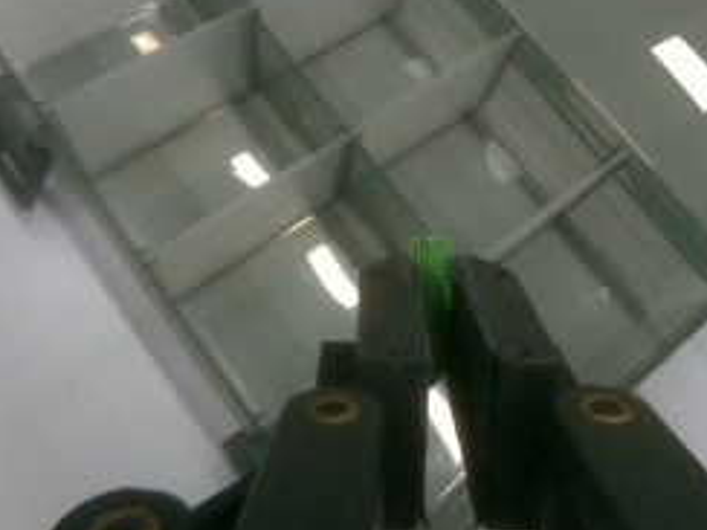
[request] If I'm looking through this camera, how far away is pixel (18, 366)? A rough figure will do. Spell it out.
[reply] eighteen centimetres
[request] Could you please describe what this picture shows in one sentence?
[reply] A dark robotic gripper holds a small green object above a clear, divided box on a pale surface.
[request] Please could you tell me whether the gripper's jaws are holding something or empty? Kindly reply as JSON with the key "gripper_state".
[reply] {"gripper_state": "holding something"}
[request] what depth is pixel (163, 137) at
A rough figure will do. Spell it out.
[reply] twenty centimetres
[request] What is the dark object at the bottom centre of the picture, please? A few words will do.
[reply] A pair of gripper jaws
